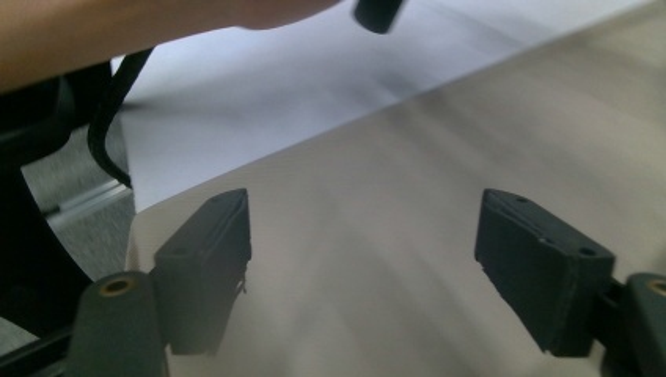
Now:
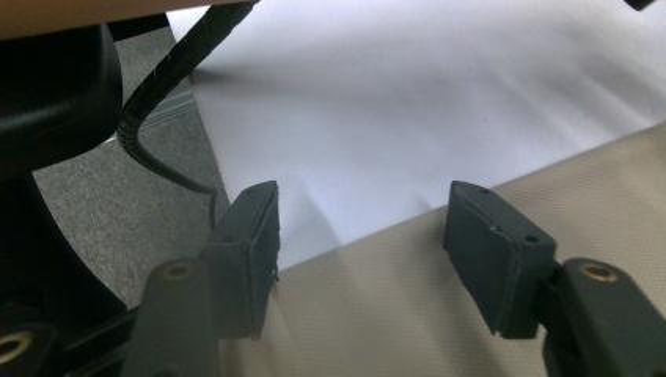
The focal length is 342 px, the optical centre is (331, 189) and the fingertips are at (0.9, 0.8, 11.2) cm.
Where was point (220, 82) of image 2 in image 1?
[143, 109]
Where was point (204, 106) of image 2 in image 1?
[127, 127]
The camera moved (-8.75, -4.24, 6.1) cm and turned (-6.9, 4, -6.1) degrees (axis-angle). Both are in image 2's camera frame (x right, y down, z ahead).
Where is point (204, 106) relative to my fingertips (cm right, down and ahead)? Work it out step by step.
Match in image 1: (127, 127)
Lens distortion: small
Without the rotation = (127, 127) rotated by (6.9, -4, 6.1) degrees = (96, 55)
Shift in x = 96 − 204 = -108 px
Pixels from centre = 96 − 331 = -235 px
Depth = (focal length × move right − pixels from centre × move ahead) / shift = (342 × (-8.75) − (-235) × 6.1) / (-108) = (-2992.5 − (-1433.5)) / (-108) = -1559 / (-108) = 14.4 cm
Right of the camera = (x − centre x) × depth / focal length = (204 − 331) × 14.4 / 342 = -5.3 cm
Down from the camera = (y − centre y) × depth / focal length = (106 − 189) × 14.4 / 342 = -3.5 cm
From the fingertips = (right, down, depth) − fingertips = (-5.3, -3.5, 14.4) − (0.9, 0.8, 11.2) = (-6.2, -4.3, 3.2) cm
Between the fingers? no
